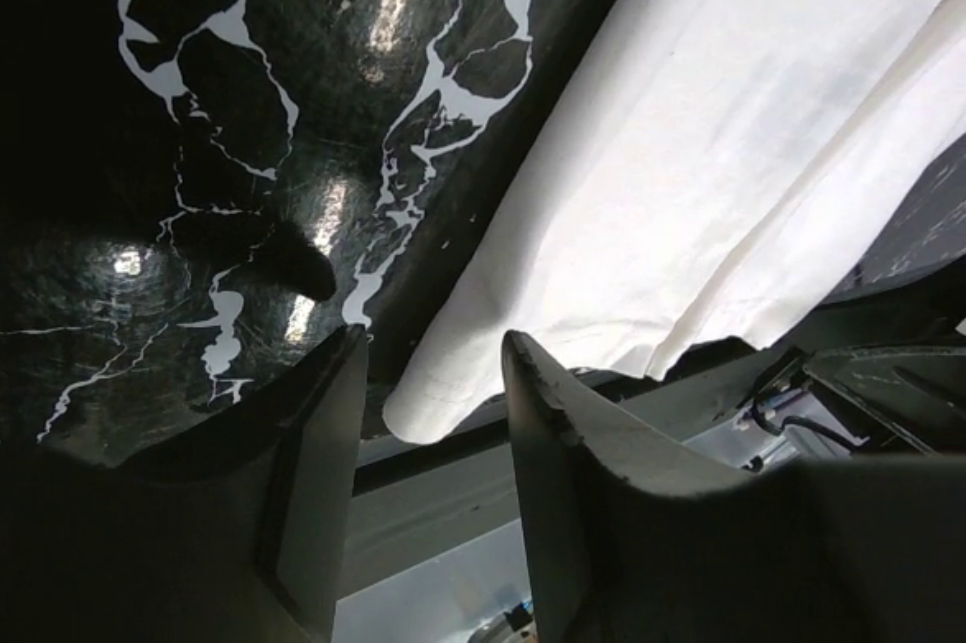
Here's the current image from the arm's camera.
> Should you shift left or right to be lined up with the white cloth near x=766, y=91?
Right.
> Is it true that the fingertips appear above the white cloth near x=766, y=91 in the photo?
No.
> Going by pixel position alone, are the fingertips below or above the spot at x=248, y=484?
Above.
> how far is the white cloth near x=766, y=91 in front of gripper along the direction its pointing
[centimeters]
About 5.6 centimeters.
